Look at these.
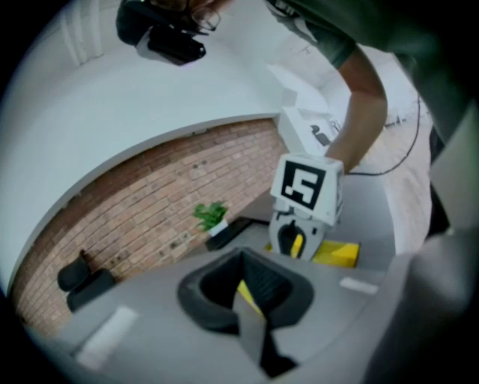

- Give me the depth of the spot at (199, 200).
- 66.8 cm
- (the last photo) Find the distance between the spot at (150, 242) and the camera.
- 48.7 cm
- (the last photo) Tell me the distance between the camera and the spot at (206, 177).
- 70.7 cm
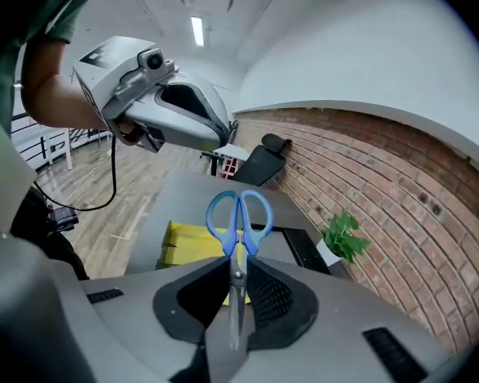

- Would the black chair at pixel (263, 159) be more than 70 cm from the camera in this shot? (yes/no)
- yes
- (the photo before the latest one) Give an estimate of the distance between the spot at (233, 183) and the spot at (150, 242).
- 64.2 cm
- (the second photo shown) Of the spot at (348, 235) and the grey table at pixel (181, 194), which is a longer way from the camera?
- the grey table at pixel (181, 194)
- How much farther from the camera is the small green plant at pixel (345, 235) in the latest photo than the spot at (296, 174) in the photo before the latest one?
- 17.3 cm
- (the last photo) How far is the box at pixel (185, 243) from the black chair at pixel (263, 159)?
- 89.6 cm
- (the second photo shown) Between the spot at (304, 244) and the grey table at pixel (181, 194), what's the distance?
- 47.3 cm
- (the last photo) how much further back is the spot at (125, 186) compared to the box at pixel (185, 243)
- 96.4 cm
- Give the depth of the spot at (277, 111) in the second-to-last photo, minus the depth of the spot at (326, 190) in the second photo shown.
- 44.9 cm
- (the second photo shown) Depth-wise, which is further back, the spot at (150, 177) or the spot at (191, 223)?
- the spot at (150, 177)
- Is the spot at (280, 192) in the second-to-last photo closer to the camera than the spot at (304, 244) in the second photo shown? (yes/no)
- yes
